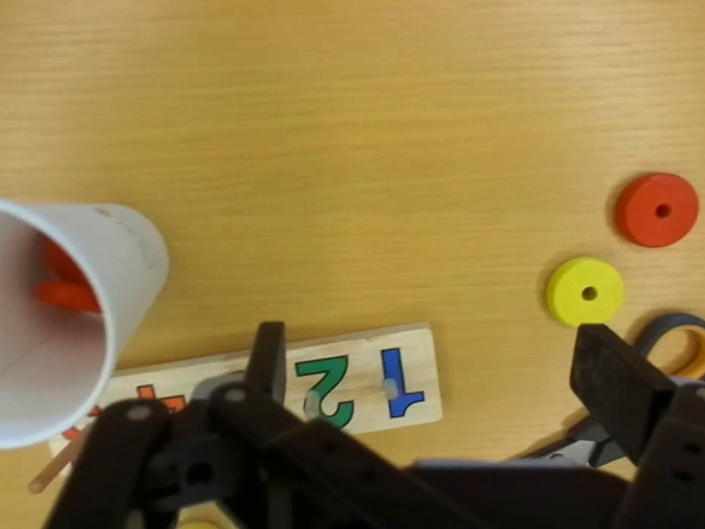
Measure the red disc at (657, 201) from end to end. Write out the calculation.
Real size ≈ 3.6 cm
Edge pixels: (657, 173), (657, 247)
Size in pixels = 247 − 173 = 74 px
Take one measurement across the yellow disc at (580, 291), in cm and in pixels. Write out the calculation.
Real size ≈ 3.8 cm
Edge pixels: (547, 296), (623, 285)
Size in pixels = √((623 − 547)² + (296 − 285)²) = 77 px
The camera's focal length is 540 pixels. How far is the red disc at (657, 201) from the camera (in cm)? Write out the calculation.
Distance from the camera = focal length × real size / size in pixels = 540 × 3.6 / 74 = 26.3 cm
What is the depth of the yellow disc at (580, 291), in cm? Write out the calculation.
Distance from the camera = focal length × real size / size in pixels = 540 × 3.8 / 77 = 26.6 cm
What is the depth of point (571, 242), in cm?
27.6
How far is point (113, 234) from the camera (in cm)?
21.5
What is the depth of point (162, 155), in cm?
27.1
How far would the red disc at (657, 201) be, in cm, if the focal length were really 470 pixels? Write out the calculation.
Distance from the camera = focal length × real size / size in pixels = 470 × 3.6 / 74 = 22.9 cm
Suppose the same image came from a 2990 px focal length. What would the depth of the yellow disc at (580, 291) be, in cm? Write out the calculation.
Distance from the camera = focal length × real size / size in pixels = 2990 × 3.8 / 77 = 147.6 cm
